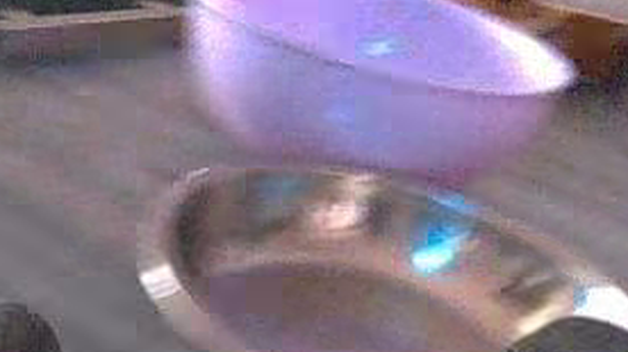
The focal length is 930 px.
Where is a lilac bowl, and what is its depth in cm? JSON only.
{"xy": [324, 62], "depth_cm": 27.9}
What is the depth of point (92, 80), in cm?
39.1
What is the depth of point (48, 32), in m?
0.41
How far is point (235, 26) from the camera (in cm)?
28.7
